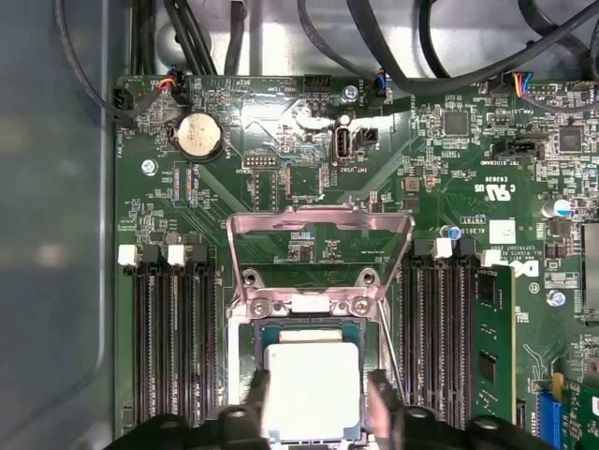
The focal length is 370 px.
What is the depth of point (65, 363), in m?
0.138
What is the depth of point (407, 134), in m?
0.180
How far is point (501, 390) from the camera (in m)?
0.153
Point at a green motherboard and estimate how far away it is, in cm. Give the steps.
Location: (471, 168)
Opposite edges: (118, 252), (583, 255)
Span in pixels = √((583 - 118)² + (255 - 252)²) = 465 px
Actual span ≈ 21.9 cm
Depth = focal length × actual span / span in pixels = 370 × 21.9 / 465 = 17.4 cm
